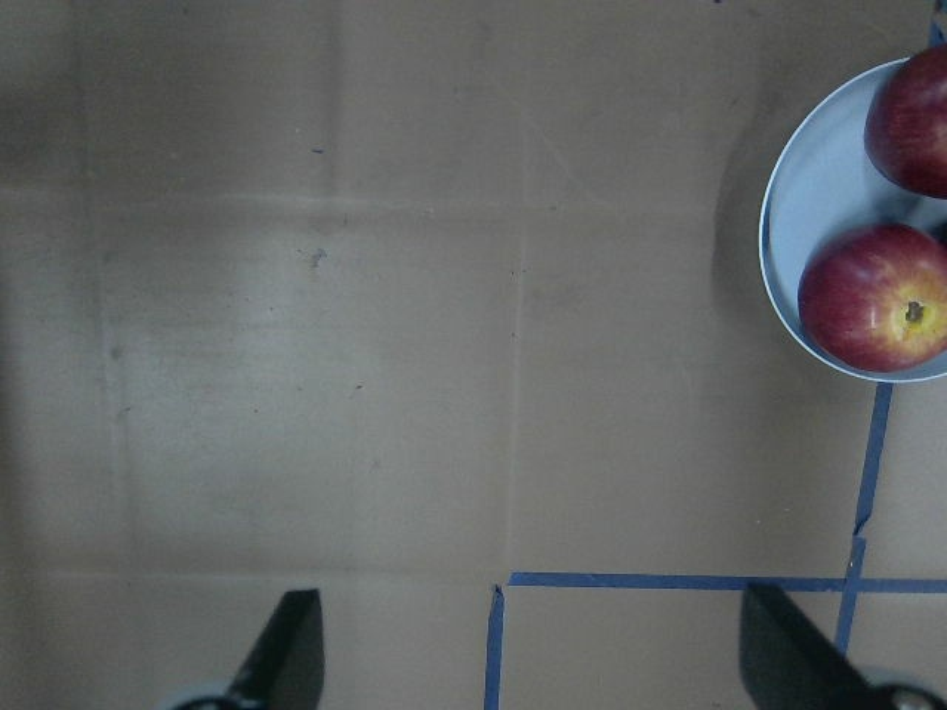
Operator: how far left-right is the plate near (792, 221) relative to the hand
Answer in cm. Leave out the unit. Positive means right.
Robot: 17.2
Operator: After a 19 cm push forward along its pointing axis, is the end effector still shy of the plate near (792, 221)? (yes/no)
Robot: Yes.
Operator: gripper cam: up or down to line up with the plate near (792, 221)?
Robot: up
